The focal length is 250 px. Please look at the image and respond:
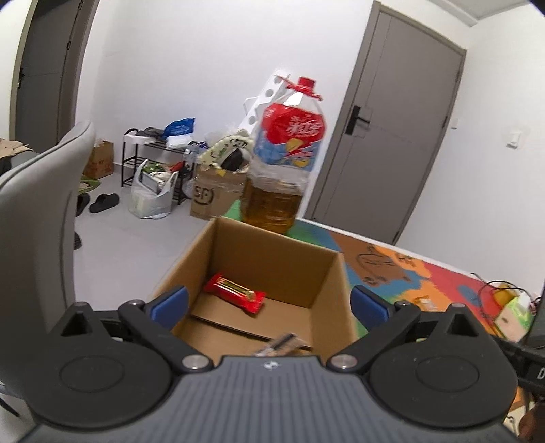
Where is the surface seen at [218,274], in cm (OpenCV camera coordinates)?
(-6.4, 5.9, 30.9)

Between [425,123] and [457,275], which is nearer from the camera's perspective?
[457,275]

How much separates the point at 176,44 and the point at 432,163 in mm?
2258

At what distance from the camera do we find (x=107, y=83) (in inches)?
66.91

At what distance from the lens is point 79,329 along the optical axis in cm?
7.1

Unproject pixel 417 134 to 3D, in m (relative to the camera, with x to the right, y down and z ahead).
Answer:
(1.137, -0.720, 1.619)

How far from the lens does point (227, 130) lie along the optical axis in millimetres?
1497

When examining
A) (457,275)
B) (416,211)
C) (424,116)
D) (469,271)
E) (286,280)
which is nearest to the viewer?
(286,280)

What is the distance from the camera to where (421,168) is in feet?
5.672

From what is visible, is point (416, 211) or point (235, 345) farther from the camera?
point (416, 211)

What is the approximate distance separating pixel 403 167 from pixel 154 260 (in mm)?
1878

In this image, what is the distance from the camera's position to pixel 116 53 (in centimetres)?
155.9

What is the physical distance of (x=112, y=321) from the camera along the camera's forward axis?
0.257 feet

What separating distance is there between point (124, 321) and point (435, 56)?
2270 millimetres

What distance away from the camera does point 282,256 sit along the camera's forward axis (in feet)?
0.956

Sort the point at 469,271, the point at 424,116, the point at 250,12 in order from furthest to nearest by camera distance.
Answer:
the point at 424,116 → the point at 250,12 → the point at 469,271

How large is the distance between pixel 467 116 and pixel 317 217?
146.1 centimetres

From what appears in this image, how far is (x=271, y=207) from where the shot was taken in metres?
0.447

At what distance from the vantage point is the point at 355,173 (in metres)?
1.838

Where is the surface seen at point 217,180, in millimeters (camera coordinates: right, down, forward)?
(-351, -317, 1650)

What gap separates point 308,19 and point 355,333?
78.15 inches

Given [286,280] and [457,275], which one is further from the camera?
[457,275]

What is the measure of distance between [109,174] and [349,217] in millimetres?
2226
